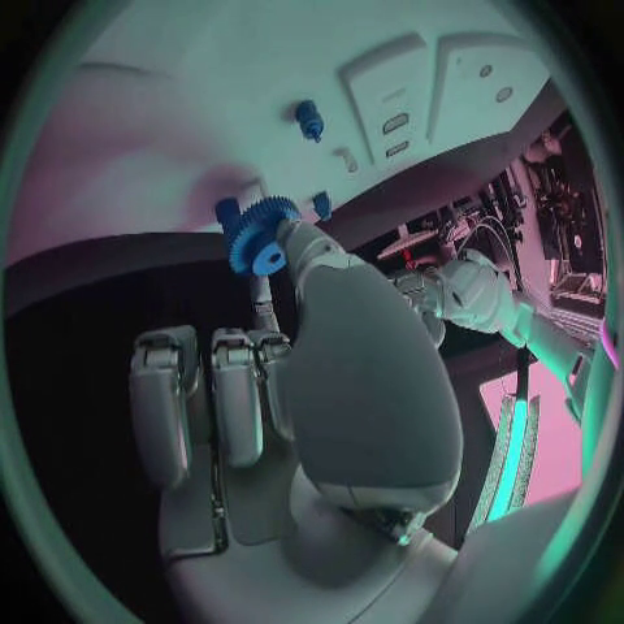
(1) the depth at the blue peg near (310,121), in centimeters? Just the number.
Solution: 8.0
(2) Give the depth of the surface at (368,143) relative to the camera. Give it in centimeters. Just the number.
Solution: 12.3
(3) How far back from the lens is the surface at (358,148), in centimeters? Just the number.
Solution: 13.0
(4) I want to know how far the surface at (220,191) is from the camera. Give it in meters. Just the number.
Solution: 0.120
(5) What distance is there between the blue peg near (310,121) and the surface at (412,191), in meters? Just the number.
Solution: 0.293
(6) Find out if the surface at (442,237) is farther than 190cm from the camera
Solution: nope
